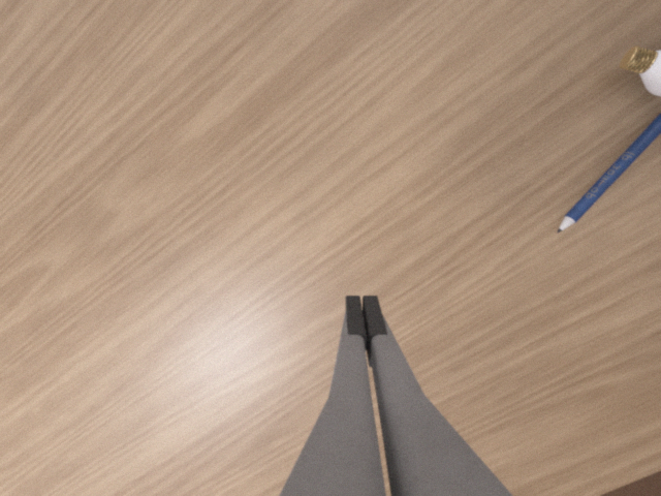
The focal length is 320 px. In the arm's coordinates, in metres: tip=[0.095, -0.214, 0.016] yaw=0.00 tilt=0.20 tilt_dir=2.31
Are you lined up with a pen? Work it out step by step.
Pen: at (612, 174)
Spot straight below the gripper: (369, 266)
Error right in the picture ≈ 0.153 m
Error up in the picture ≈ 0.066 m
Picture right, in the arm's axes = (cos(yaw), sin(yaw)) = (cos(0.00), sin(0.00)) = (1.000, 0.000)
Picture up, in the arm's axes = (-sin(yaw), cos(yaw)) = (0.000, 1.000)
Move = error right × picture right + error up × picture up = 0.153 × (1.000, 0.000) + 0.066 × (0.000, 1.000) = (0.153, 0.066) m
New position = tip + move = (0.095, -0.214) + (0.153, 0.066) = (0.248, -0.148) m
Distance to move = √(0.153² + 0.066²) = 0.167 m
Lined up (within 0.02 m)? 0.167 ≥ 0.02, so no
